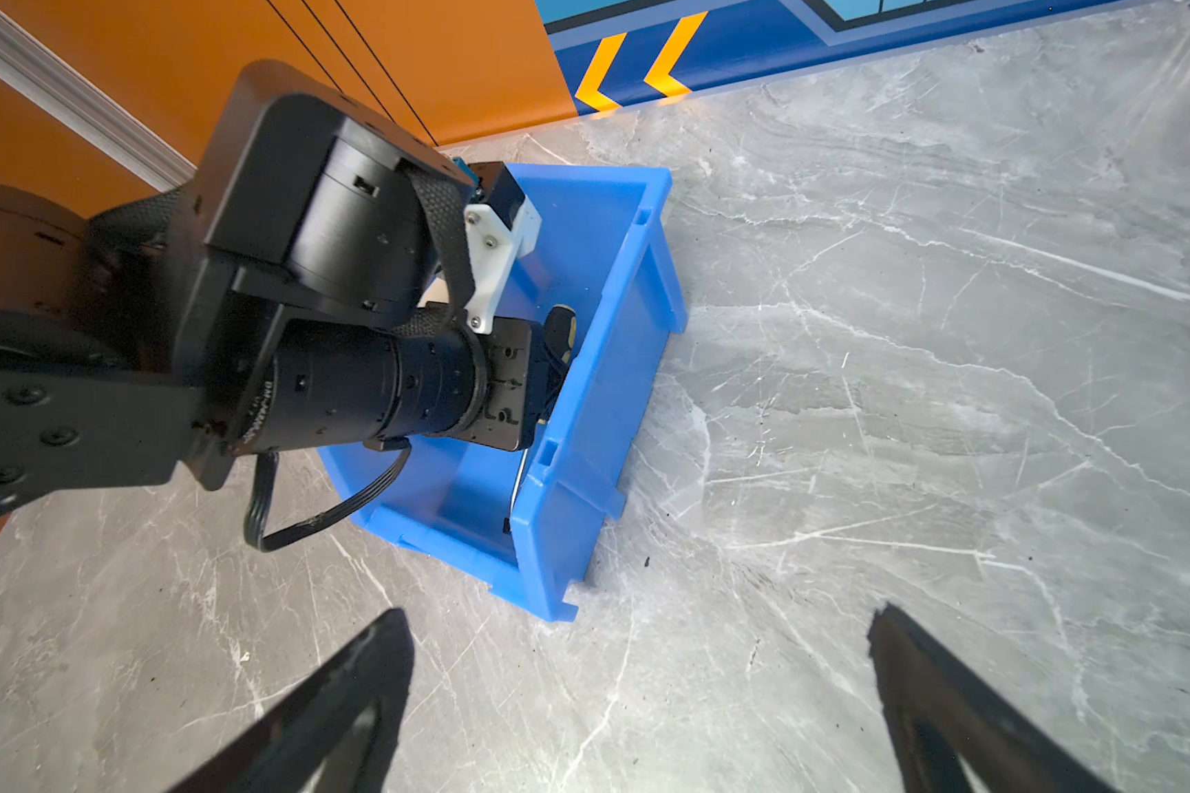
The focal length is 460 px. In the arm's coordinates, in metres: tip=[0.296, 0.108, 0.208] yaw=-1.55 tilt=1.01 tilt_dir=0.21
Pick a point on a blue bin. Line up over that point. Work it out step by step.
Blue bin: at (447, 498)
Spot straight below the gripper: (737, 639)
Offset right in the picture ≈ -0.203 m
Offset up in the picture ≈ 0.088 m
Picture right, in the arm's axes = (cos(yaw), sin(yaw)) = (cos(-1.55), sin(-1.55)) = (0.021, -1.000)
Picture up, in the arm's axes = (-sin(yaw), cos(yaw)) = (1.000, 0.021)
Move = offset right × picture right + offset up × picture up = -0.203 × (0.021, -1.000) + 0.088 × (1.000, 0.021) = (0.084, 0.205) m
Target = tip + move = (0.296, 0.108) + (0.084, 0.205) = (0.380, 0.313) m
Distance to move = √(0.084² + 0.205²) = 0.222 m
Lined up to begin with (within 0.02 m)? 0.222 ≥ 0.02, so no
